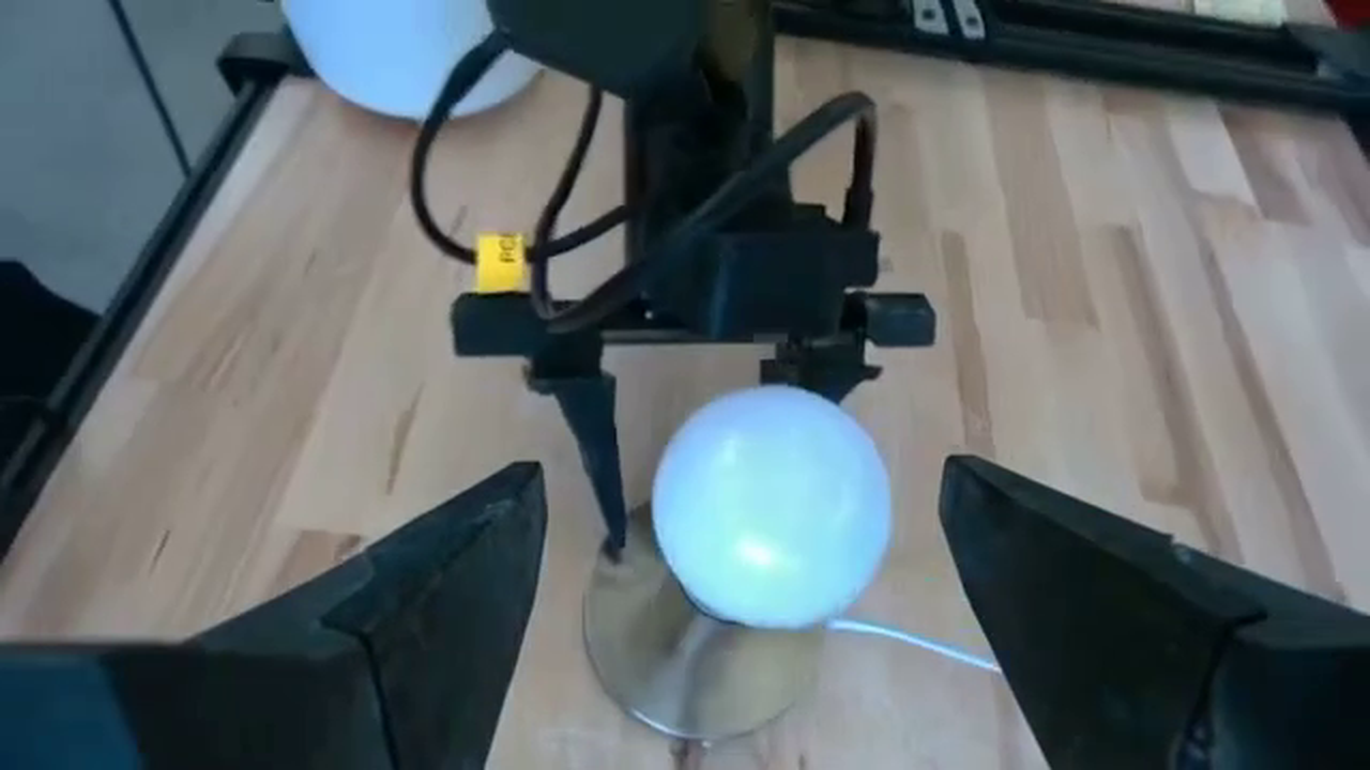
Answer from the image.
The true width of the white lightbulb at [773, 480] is two inches.
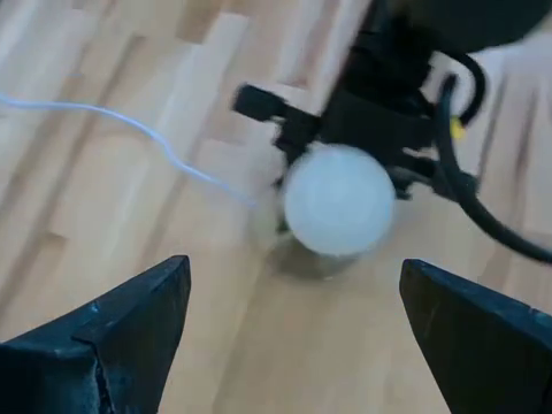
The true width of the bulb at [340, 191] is two inches.
